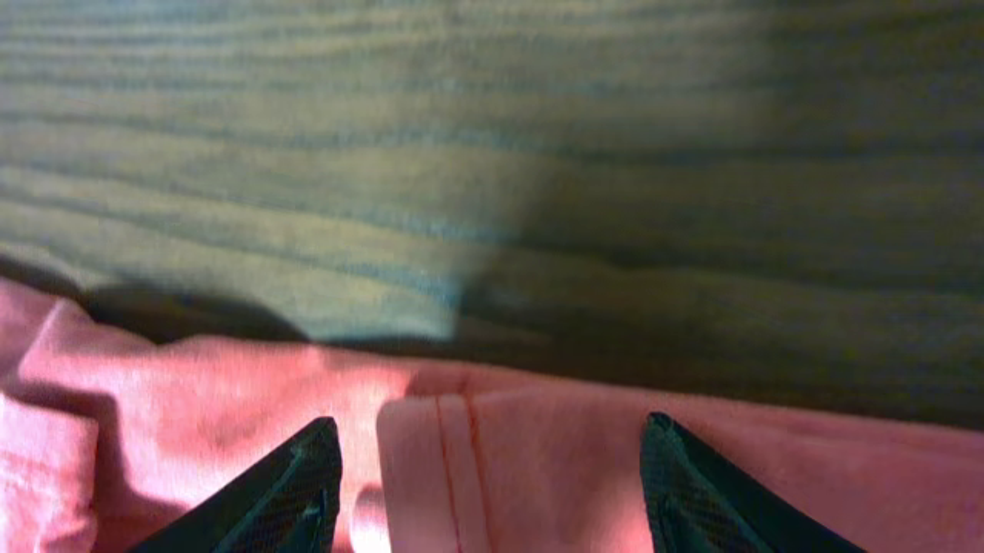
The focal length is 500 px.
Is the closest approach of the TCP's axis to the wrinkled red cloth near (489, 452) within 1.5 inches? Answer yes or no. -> Yes.
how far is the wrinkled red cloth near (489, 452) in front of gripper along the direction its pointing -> Counting only the direction the gripper points, the wrinkled red cloth near (489, 452) is ahead of the jaw tips by 19 millimetres.
